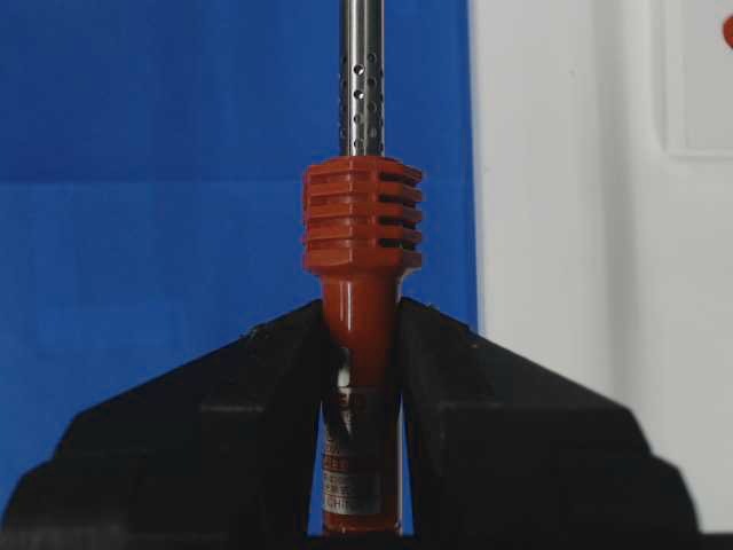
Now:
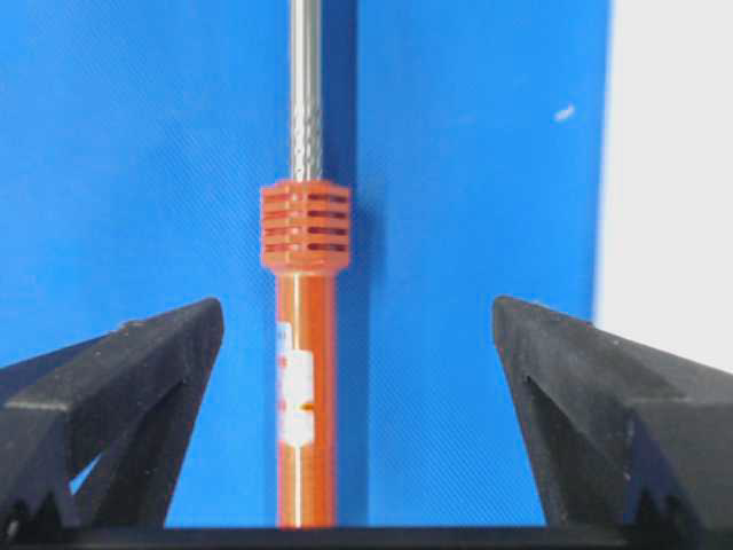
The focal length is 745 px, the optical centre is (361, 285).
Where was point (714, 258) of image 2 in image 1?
out of view
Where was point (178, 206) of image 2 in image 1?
out of view
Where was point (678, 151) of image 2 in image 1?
out of view
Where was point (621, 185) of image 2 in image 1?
out of view
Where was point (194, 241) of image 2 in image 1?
out of view
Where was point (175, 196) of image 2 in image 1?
out of view
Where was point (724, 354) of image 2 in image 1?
out of view
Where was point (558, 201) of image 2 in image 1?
out of view
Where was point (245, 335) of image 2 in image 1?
out of view
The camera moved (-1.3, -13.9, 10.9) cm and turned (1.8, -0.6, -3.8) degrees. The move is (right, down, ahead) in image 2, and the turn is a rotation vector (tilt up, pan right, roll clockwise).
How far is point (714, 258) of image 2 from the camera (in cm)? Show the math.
In image 1: out of view, so can't triangulate
Estimated depth ≈ 21.7 cm
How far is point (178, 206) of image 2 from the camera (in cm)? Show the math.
In image 1: out of view, so can't triangulate
Estimated depth ≈ 20.9 cm
